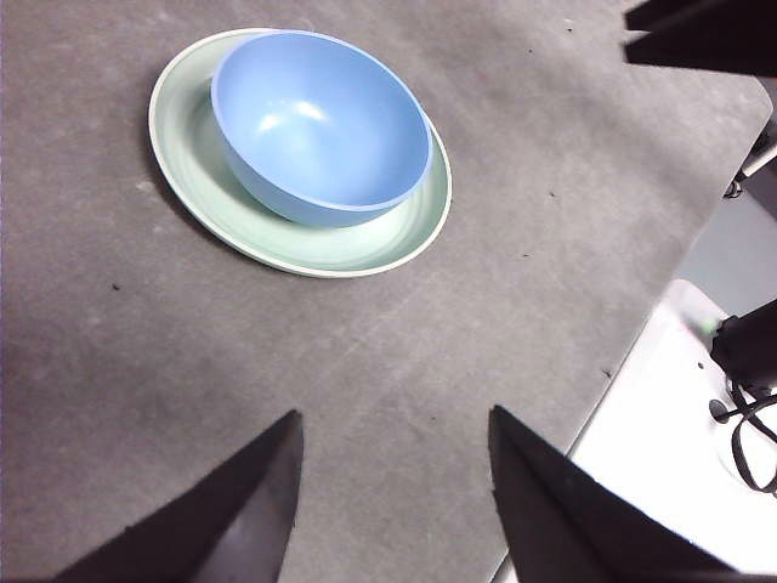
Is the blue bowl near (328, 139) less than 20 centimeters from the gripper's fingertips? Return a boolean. False
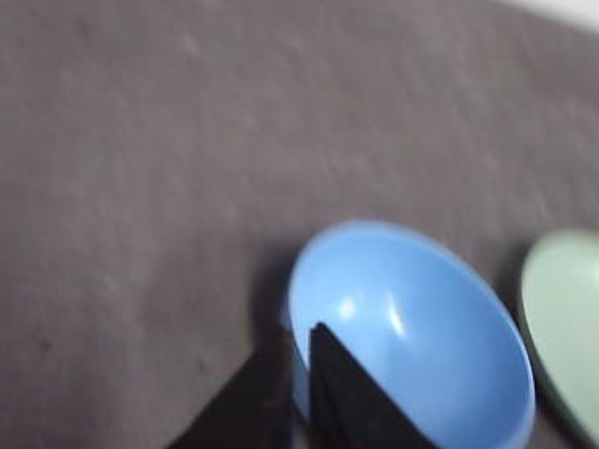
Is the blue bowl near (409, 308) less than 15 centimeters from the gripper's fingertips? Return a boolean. False
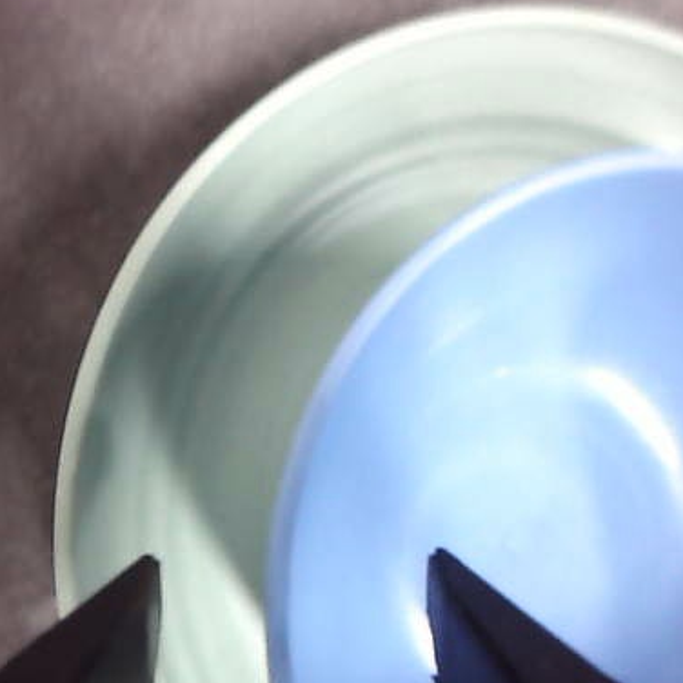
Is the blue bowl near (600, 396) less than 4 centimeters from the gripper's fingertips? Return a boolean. False
